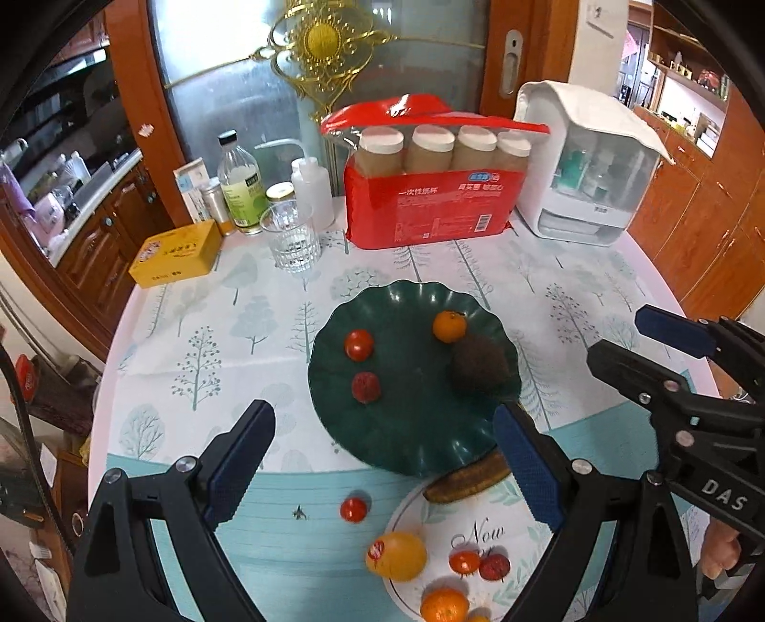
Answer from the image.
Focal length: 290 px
In this photo, which way should my eyes move to go from the rough fruit at (481, 365) to the lychee, left or right?
Left.
If you reflected this image in a mirror held along its side edge, would the reflection show the lychee to the right or left of the rough fruit at (481, 365)?
Right.
Would nudging the orange at (397, 555) leftward in the camera's view give it more room from the bottle at (242, 184)?
No.
Would the banana have a smaller row number than the cup pack in an image array where row 0 is the top?
No.
Pulled directly away from the camera, would the loose tomato at (354, 510) lead the way ahead of the bottle at (242, 184)?
No.
Once the picture is rotated 180 degrees, which would have the smaller top-origin y pixel value, the orange at (397, 555) or the cup pack?
The orange.
